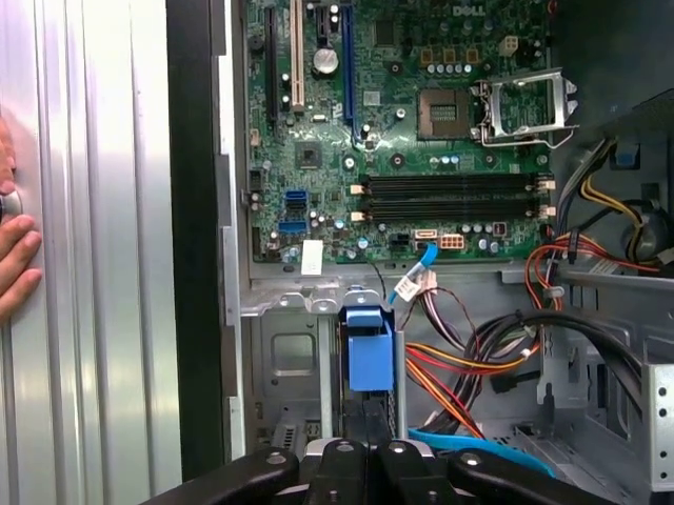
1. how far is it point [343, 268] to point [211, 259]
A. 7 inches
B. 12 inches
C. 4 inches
A
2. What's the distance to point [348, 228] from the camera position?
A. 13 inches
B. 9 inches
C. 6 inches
A
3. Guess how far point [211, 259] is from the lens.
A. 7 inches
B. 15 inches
A
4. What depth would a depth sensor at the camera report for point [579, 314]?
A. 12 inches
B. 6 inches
A
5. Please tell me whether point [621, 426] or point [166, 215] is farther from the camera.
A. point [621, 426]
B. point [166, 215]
B
